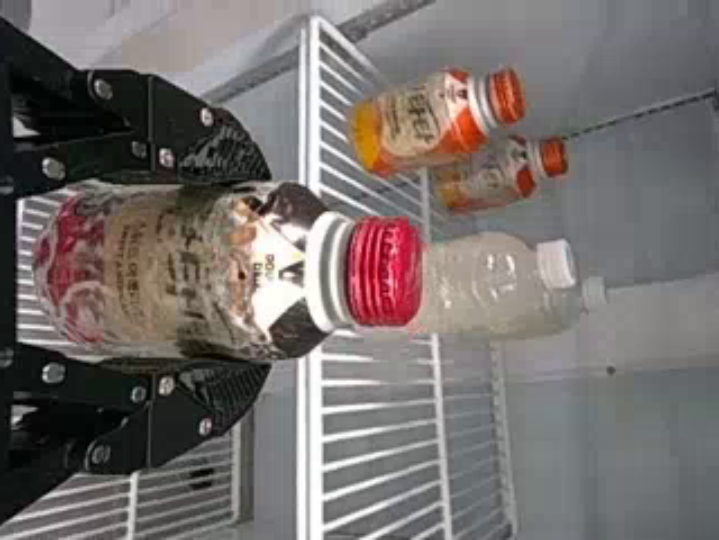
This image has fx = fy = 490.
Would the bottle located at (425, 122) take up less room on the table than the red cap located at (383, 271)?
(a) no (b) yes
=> (a) no
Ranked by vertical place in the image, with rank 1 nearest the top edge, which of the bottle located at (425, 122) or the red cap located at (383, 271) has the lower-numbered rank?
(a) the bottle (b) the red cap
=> (a) the bottle
